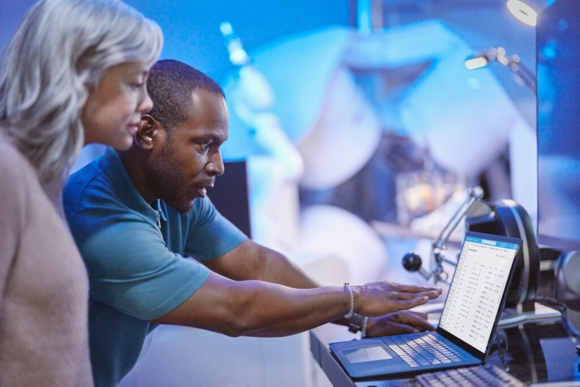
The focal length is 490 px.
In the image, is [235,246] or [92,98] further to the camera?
[235,246]

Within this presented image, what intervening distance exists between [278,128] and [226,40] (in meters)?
0.87

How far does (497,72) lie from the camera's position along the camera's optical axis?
2703mm

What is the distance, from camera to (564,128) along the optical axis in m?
1.05

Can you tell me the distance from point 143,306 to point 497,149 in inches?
150

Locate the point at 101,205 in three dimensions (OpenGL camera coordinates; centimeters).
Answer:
(-35, -2, -90)

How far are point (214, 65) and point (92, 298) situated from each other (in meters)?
2.77

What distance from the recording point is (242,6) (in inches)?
149

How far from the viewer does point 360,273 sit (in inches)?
175

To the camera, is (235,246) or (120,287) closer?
(120,287)

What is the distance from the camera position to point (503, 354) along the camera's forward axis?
93 centimetres

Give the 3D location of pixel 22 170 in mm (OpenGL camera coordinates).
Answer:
(-371, 32, -681)

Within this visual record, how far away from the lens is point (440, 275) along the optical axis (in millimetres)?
1347

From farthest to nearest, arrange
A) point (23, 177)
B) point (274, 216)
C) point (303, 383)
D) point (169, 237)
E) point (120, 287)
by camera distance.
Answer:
1. point (274, 216)
2. point (303, 383)
3. point (169, 237)
4. point (120, 287)
5. point (23, 177)

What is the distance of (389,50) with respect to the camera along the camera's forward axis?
15.5 feet

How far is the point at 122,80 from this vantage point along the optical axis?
755 mm

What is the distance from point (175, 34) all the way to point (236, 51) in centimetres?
68

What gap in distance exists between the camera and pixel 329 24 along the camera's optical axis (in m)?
4.60

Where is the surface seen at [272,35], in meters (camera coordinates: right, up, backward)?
(-0.15, 1.34, -4.18)

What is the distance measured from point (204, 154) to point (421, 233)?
3.82m

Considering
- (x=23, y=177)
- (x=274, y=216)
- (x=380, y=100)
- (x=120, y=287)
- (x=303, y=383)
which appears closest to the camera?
(x=23, y=177)

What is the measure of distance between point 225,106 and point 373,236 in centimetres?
377

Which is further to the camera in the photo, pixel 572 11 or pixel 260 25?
pixel 260 25
